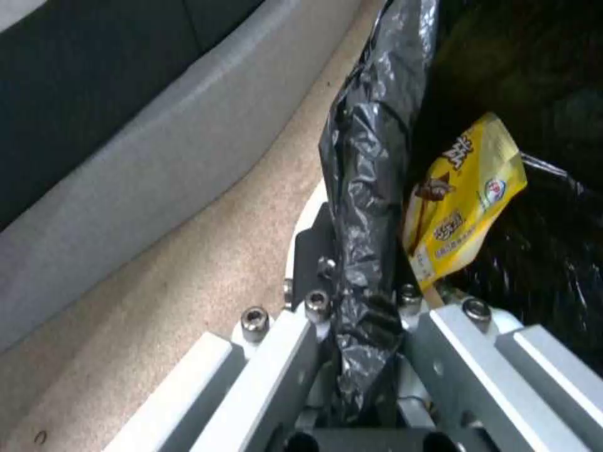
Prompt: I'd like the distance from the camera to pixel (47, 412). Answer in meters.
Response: Around 0.416 m.

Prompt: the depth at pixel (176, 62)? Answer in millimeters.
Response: Around 422 mm.

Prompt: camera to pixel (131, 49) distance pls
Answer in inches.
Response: Around 14.5 in.

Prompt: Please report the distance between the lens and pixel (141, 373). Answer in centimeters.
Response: Around 42.5 cm.

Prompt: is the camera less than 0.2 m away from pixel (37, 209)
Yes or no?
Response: No.

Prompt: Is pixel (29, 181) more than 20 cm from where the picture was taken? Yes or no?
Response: Yes.

